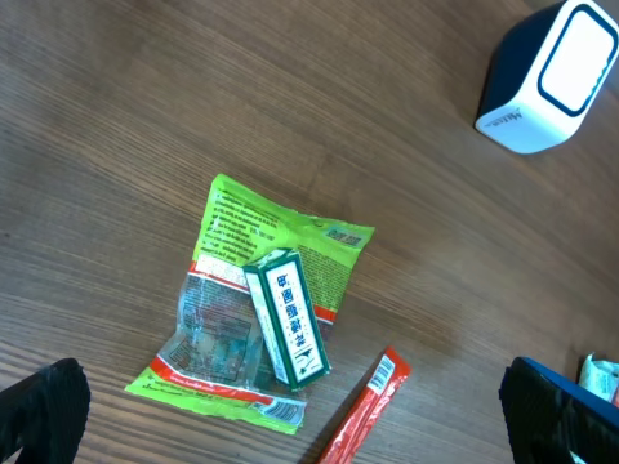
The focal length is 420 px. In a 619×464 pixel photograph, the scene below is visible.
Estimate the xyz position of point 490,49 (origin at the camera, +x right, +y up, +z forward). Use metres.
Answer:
(0.193, 0.195, 0.450)

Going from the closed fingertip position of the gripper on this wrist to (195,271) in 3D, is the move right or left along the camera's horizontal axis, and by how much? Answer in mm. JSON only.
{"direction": "left", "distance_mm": 74}

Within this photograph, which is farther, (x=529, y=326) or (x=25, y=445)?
(x=529, y=326)

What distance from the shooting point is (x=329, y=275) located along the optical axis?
0.335m

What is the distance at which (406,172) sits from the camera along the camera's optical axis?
39.8 cm

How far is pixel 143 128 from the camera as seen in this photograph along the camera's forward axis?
0.292m

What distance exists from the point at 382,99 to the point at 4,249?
1.042 feet

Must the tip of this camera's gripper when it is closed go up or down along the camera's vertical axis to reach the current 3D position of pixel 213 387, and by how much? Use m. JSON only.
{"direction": "down", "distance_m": 0.072}

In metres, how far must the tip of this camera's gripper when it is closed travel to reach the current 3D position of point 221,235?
0.203

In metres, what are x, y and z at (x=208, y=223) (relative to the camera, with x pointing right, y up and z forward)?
(-0.070, 0.006, 0.287)

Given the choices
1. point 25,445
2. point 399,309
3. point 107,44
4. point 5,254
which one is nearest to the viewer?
point 25,445

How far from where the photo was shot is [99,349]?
0.914 feet

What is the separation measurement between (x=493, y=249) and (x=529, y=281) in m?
0.069

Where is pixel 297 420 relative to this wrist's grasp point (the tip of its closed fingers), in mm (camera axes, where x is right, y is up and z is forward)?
(-6, -113, 229)

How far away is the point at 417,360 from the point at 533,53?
301 millimetres

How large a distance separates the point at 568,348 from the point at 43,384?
569 mm

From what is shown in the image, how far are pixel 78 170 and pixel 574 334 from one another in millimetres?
557

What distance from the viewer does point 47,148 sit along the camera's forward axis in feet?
0.871

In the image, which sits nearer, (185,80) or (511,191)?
(185,80)

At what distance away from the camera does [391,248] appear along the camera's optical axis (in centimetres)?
38.8

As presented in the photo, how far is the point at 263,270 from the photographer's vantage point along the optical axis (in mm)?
281

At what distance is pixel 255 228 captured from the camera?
0.978ft

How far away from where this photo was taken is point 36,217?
262 mm

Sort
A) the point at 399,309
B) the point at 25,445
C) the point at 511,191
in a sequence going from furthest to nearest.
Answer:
1. the point at 511,191
2. the point at 399,309
3. the point at 25,445

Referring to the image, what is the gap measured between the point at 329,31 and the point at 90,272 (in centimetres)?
27.3

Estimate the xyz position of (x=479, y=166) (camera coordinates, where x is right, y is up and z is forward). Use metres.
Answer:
(0.176, 0.068, 0.440)

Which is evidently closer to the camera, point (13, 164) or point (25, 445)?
point (25, 445)
